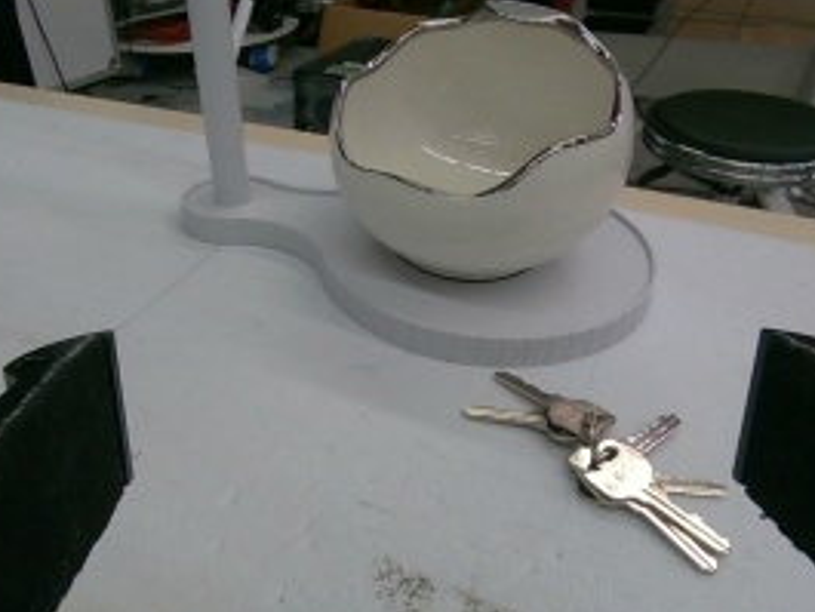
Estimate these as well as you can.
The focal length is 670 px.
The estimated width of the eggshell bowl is 12.6 cm.
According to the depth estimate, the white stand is 29.7 cm from the camera.
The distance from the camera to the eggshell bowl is 34.6 cm.
